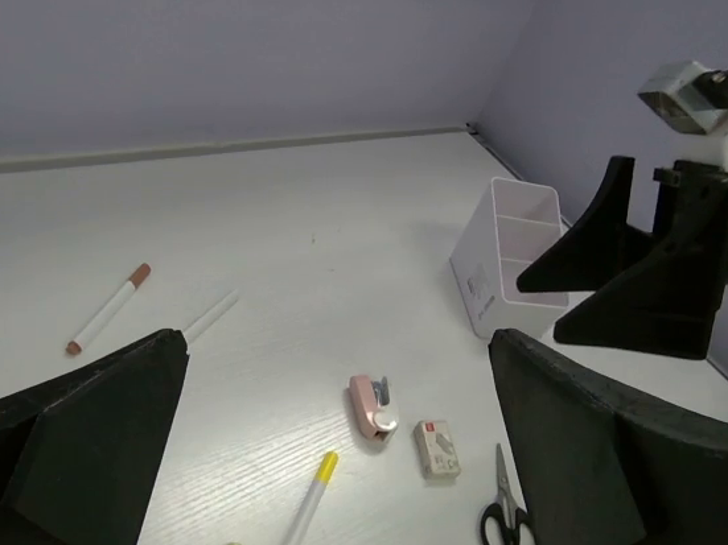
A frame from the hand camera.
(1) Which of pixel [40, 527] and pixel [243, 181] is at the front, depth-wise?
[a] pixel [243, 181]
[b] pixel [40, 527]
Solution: b
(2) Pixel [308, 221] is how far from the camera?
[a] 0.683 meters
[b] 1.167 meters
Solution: a
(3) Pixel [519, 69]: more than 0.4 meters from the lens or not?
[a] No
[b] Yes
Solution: b
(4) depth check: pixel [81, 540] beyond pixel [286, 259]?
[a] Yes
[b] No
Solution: b
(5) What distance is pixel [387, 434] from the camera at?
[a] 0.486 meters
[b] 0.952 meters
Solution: a
